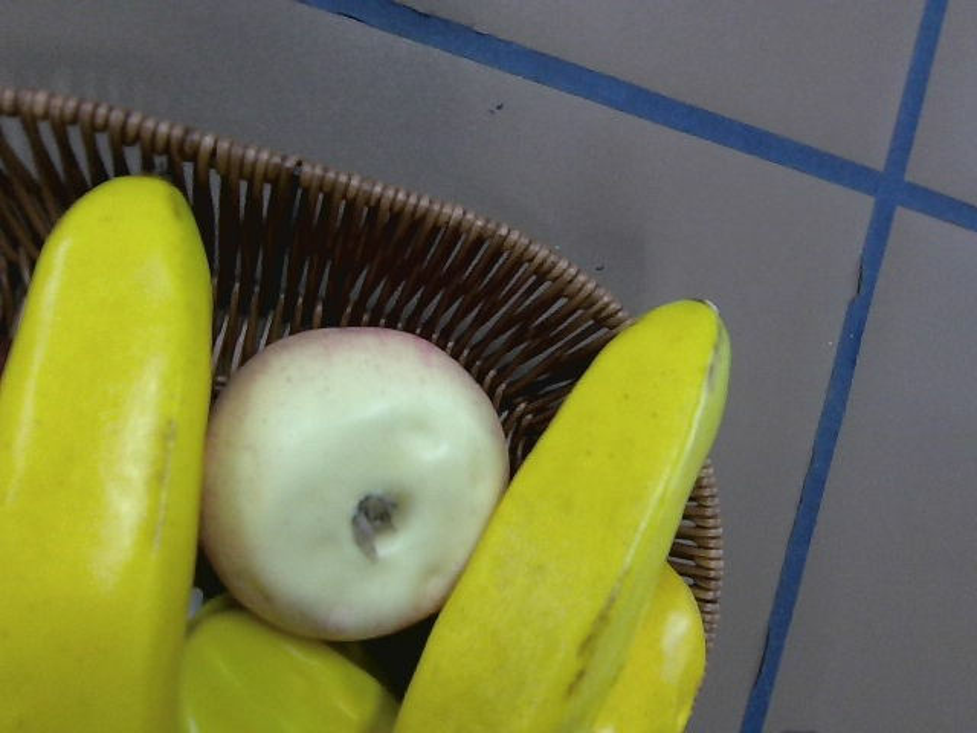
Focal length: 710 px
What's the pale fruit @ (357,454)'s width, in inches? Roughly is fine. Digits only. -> 3
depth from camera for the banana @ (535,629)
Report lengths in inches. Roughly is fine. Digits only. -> 6
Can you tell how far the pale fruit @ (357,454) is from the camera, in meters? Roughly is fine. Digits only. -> 0.16
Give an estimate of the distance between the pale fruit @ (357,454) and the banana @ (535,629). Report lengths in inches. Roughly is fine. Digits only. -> 2
